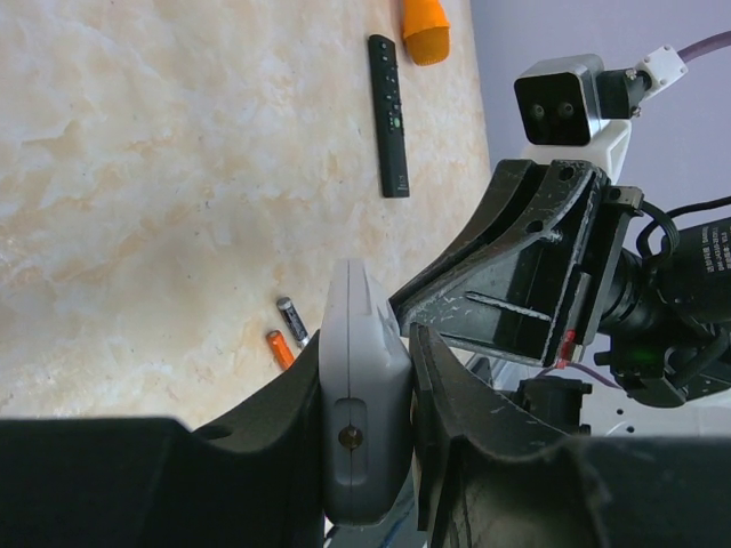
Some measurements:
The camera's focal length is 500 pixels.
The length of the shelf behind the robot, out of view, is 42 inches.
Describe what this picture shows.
A robot gripper's view of a marble-patterned tabletop with a black remote control, two small batteries and an orange object, with another black robotic gripper reaching in from the right.

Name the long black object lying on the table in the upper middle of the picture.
A remote control

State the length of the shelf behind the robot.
42 inches

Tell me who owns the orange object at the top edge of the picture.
Can't tell from the photo

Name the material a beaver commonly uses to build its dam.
Beavers commonly build their dams from wood, such as branches and logs, along with mud.

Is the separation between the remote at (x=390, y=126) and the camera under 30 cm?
Nope

